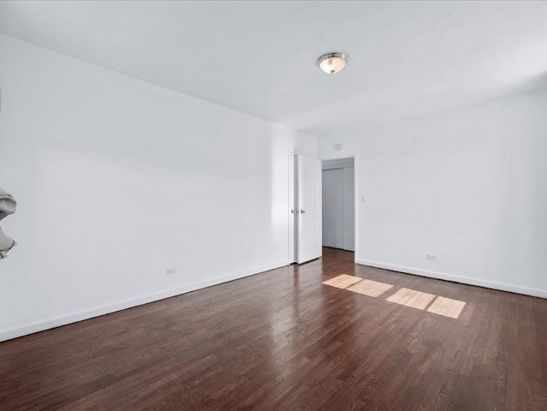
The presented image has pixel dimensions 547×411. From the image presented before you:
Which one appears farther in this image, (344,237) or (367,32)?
(344,237)

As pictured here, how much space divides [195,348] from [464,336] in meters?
2.46

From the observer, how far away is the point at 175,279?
3.52m

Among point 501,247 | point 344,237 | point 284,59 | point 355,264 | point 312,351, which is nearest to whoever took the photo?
point 312,351

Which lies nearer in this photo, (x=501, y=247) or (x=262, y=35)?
(x=262, y=35)

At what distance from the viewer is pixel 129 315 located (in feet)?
9.56

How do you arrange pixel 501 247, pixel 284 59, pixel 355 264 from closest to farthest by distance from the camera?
pixel 284 59 → pixel 501 247 → pixel 355 264

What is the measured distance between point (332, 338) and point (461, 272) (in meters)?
2.89

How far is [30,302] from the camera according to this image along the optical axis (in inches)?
98.2

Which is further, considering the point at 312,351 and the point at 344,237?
the point at 344,237

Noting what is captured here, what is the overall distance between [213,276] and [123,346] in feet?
5.55

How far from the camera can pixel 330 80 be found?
3.12 meters

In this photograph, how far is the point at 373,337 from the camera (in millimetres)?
2428

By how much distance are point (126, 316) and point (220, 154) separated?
243 cm

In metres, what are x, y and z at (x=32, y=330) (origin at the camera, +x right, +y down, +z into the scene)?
(-2.29, 1.19, 2.50)

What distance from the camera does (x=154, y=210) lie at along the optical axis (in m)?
3.32

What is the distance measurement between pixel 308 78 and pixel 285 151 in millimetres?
2118

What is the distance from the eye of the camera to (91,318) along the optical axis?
2.82 m

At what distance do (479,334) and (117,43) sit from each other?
14.3 ft

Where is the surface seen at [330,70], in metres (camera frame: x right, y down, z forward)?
(0.58, -1.38, 2.71)

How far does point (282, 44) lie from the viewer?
2418 mm

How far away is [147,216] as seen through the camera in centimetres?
326

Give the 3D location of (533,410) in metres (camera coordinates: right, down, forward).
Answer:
(1.58, 1.24, 1.60)
